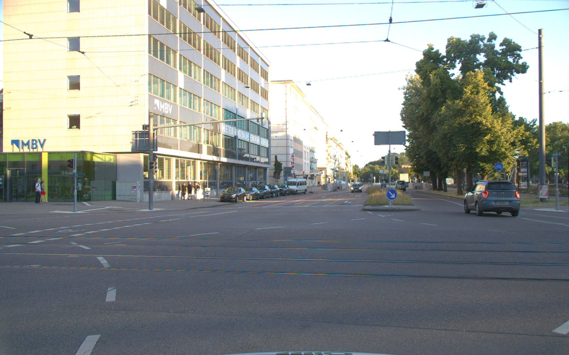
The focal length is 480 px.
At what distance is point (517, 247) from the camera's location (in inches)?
416

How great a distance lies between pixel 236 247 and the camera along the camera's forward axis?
11.2 metres

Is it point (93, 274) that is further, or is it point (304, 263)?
point (304, 263)

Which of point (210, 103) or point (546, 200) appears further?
point (210, 103)

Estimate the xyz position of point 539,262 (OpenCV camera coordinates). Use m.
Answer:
(4.58, 1.54, 8.76)

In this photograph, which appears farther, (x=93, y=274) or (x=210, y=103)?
(x=210, y=103)

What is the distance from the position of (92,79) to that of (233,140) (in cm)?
2689

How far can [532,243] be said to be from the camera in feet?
37.1

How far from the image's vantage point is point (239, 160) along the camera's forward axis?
68.7m

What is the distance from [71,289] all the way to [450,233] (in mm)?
10195

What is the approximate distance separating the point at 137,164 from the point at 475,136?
30680mm

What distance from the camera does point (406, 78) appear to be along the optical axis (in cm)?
7578

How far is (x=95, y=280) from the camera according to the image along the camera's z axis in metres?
7.45

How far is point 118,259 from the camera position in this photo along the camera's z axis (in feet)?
31.7

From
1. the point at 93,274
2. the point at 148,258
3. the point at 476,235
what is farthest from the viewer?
the point at 476,235

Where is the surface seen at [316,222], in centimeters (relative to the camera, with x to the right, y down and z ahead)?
(103, 171, 1790)

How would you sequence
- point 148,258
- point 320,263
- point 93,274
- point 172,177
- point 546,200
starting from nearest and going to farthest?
point 93,274
point 320,263
point 148,258
point 546,200
point 172,177

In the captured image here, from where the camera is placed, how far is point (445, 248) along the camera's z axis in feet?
35.1

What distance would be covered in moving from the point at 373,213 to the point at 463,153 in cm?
2216

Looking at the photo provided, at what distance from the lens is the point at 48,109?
4300cm

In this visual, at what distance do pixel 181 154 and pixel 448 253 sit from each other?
41.3 metres

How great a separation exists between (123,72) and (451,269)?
39.0 m

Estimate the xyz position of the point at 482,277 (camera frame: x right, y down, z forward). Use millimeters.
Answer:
(2998, 1522, 7426)
